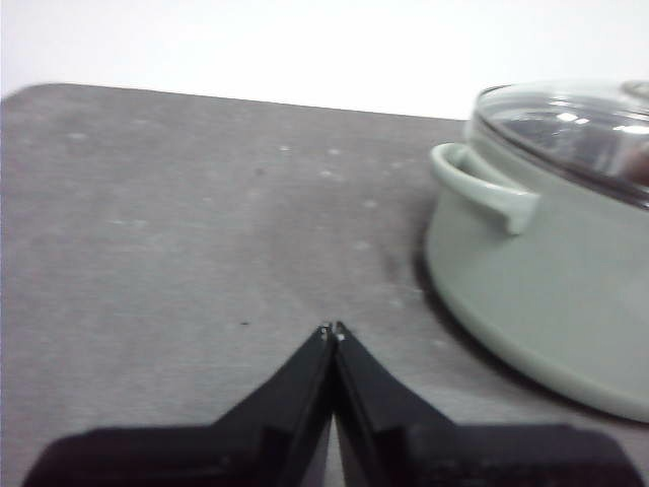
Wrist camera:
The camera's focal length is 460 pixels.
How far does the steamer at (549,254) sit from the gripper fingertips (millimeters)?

approx. 158 mm

